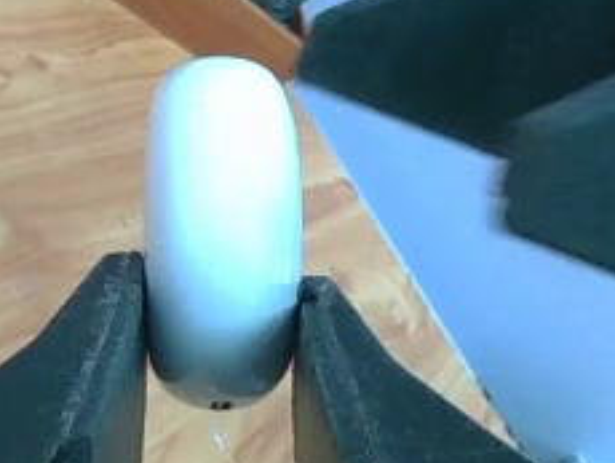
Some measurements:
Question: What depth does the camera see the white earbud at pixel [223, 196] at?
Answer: 12.6cm

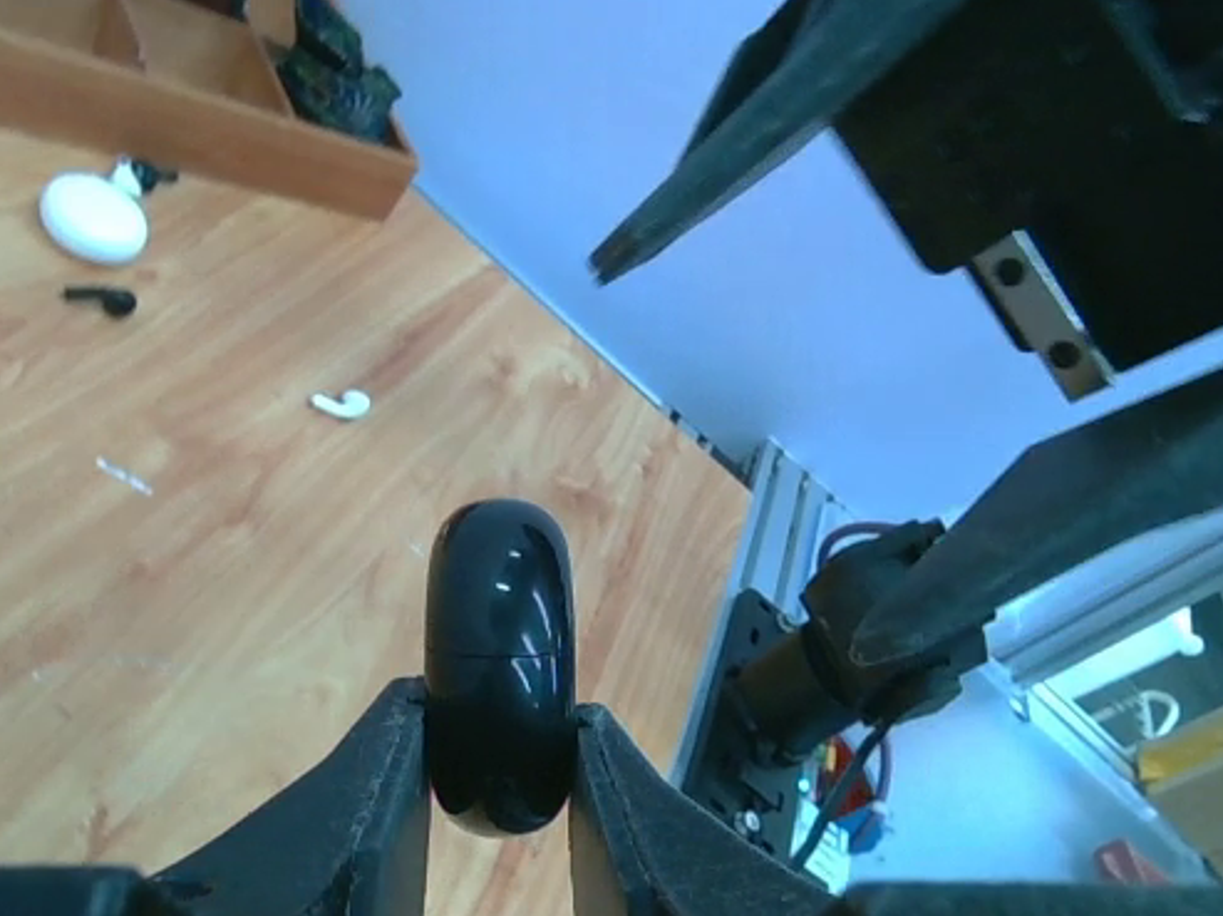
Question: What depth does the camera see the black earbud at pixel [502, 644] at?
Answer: 12.2cm

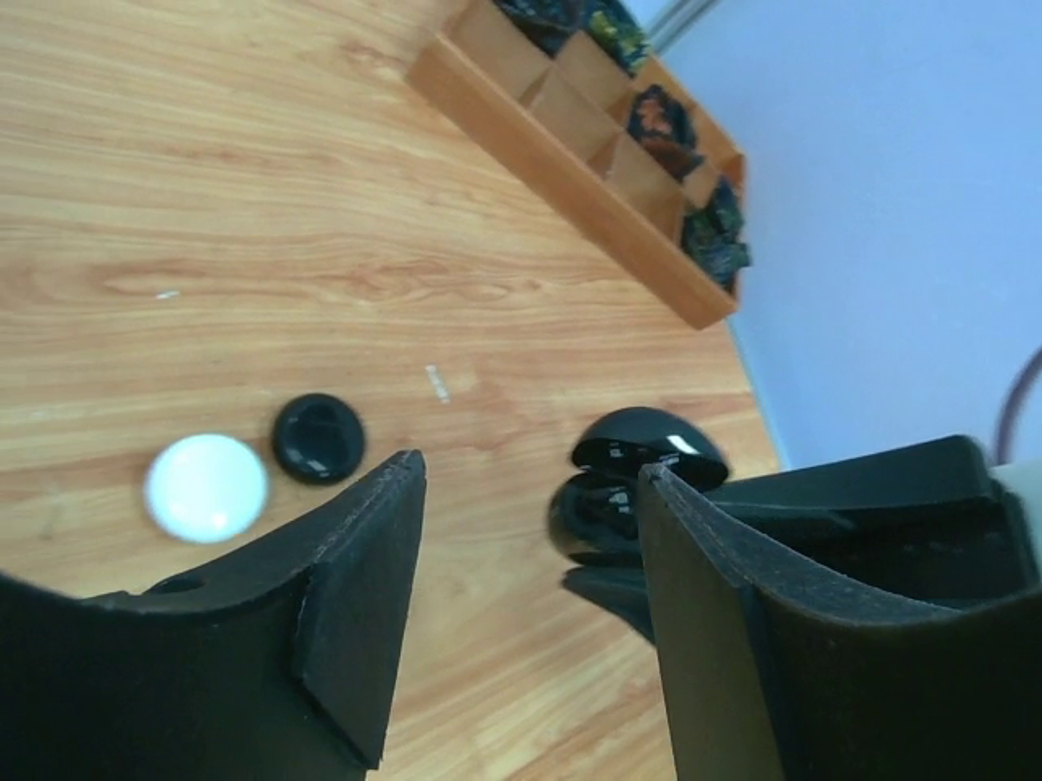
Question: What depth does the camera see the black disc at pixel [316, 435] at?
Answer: 31.8cm

